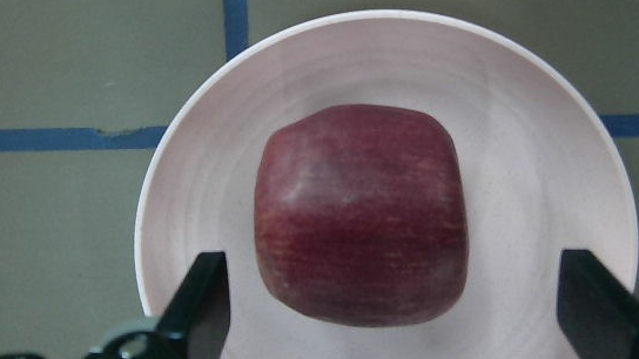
Nudging the plate at <543, 171> so it sits nearer the image's vertical centre line means moving it which way, right or left?
Answer:
left
Taking x to grow rightward, would the offset dx = x_centre - x_object for the plate at <543, 171> be positive or negative?
Answer:
negative
